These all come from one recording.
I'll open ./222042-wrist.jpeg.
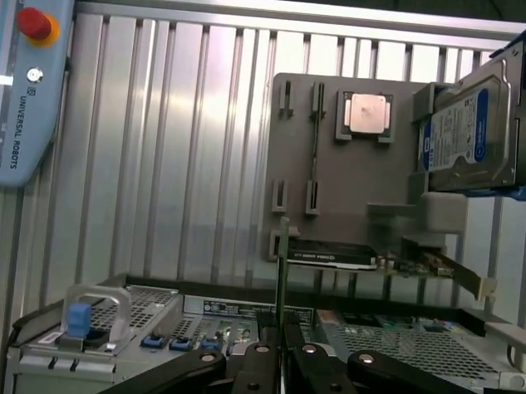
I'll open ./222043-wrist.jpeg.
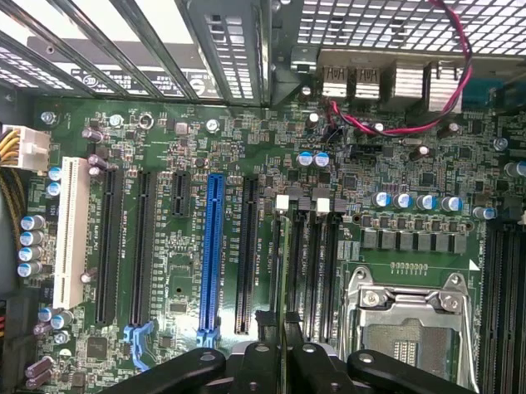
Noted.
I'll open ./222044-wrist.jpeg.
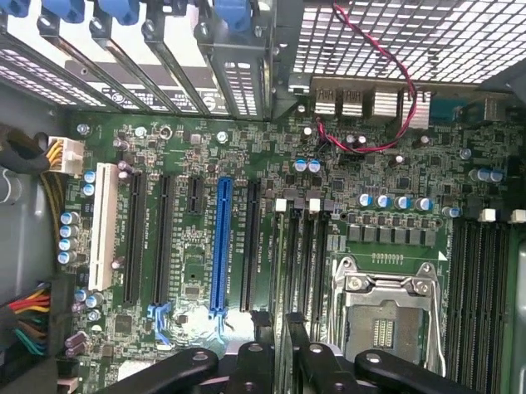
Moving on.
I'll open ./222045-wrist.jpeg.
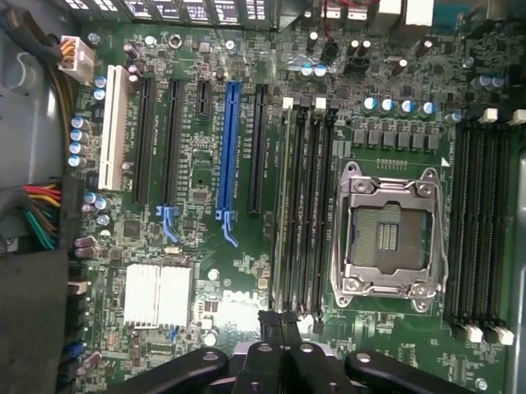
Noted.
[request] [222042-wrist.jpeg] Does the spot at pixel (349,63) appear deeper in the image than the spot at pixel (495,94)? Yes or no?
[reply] Yes
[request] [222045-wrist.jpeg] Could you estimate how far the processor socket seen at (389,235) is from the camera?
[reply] 229 millimetres
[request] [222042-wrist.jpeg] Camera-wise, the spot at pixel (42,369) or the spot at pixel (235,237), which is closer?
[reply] The spot at pixel (42,369)
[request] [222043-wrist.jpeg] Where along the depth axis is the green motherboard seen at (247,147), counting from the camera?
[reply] 196 millimetres
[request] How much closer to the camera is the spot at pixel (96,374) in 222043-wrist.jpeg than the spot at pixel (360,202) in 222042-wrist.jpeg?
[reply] 175 millimetres
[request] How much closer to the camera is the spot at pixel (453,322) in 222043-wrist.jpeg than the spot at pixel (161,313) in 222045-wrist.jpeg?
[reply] 40 millimetres
